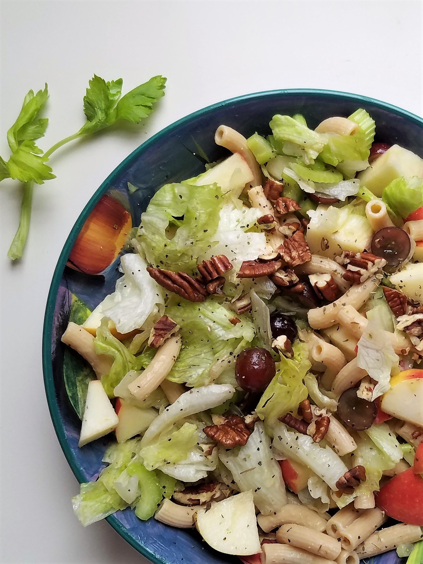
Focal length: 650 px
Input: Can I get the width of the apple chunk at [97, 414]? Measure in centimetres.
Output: approximately 1.9 centimetres
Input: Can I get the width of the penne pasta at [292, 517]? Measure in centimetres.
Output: approximately 1.0 centimetres
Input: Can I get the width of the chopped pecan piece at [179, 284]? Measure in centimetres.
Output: approximately 1.3 centimetres
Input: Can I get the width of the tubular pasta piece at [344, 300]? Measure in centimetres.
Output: approximately 1.1 centimetres
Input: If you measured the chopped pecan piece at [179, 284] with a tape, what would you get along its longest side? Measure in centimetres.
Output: approximately 3.6 centimetres
